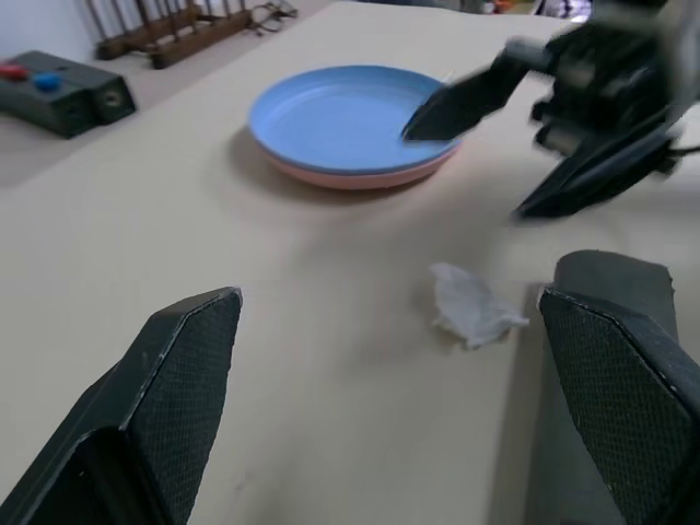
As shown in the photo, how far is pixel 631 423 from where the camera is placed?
6.8 centimetres

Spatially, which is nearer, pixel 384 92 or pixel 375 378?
pixel 375 378

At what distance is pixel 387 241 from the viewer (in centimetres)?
30.3

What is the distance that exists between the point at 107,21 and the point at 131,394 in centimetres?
76.8

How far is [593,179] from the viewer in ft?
0.563

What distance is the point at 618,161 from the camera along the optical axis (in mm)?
175

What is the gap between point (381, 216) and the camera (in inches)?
12.74

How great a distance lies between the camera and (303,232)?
31.3 cm

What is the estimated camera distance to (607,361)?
0.246 feet

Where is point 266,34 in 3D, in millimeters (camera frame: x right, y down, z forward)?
(-130, -356, 655)

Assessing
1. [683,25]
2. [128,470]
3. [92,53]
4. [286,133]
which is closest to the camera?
[128,470]

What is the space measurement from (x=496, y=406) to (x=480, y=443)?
0.071 feet

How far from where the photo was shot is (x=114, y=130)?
1.492 ft

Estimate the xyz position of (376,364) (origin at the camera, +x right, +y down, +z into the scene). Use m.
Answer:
(0.014, 0.053, 0.229)

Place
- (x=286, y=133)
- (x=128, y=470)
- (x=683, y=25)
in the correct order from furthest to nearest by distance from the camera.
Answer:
(x=286, y=133), (x=683, y=25), (x=128, y=470)

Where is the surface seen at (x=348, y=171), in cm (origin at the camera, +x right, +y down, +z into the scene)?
(-0.2, -6.5, 29.9)

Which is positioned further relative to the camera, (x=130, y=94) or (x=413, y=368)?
(x=130, y=94)

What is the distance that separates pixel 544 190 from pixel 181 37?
608 mm

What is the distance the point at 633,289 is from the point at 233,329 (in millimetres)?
223

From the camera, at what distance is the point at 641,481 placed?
65 mm

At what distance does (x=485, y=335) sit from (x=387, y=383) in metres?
0.060

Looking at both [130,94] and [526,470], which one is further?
[130,94]
